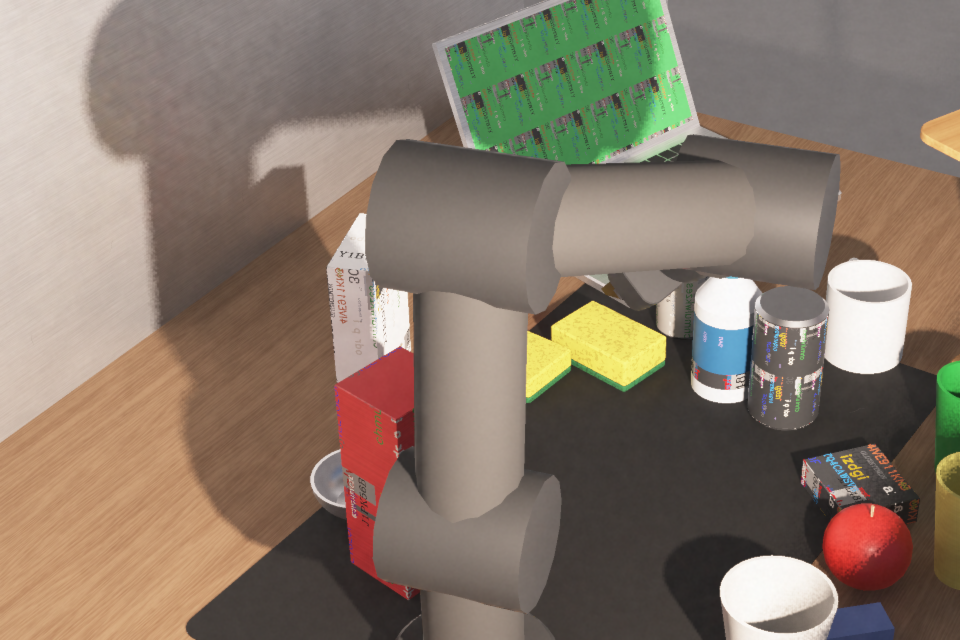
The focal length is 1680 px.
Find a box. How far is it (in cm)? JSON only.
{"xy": [858, 482], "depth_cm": 144.8}
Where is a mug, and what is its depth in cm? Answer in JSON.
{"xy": [866, 324], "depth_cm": 159.6}
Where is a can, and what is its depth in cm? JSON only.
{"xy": [787, 357], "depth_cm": 150.6}
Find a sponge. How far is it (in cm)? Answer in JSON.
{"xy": [610, 345], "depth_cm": 161.7}
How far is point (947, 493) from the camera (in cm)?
132.6
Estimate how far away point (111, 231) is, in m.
1.624
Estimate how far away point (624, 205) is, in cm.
111.8
